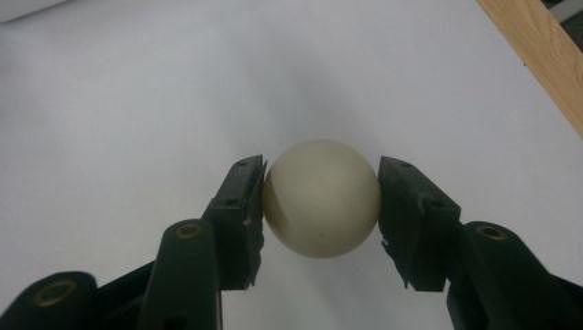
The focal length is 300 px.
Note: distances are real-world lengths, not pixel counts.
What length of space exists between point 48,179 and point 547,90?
432 millimetres

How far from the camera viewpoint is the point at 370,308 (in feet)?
0.687

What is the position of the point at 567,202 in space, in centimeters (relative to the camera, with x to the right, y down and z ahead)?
(23.3, 3.2, 25.1)

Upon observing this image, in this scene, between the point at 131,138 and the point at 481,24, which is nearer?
the point at 131,138

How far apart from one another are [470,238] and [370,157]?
0.170 m

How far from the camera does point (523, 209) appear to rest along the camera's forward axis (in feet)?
0.798

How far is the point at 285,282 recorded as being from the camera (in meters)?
0.204

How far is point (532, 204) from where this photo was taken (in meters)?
0.246

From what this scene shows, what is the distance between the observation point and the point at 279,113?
0.227 m

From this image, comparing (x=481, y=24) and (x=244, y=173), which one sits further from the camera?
(x=481, y=24)

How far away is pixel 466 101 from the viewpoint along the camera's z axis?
0.255 metres

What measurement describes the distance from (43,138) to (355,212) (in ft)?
0.728

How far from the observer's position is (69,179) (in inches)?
7.70

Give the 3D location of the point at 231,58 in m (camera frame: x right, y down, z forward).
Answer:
(-0.046, -0.082, 0.229)

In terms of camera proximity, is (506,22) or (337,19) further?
(506,22)

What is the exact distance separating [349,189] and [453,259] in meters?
0.030

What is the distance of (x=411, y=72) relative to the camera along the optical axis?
0.252 m

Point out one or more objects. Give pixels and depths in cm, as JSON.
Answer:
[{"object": "white board", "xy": [138, 103], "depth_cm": 21.2}, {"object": "cream ball", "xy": [321, 212], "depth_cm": 7.2}]
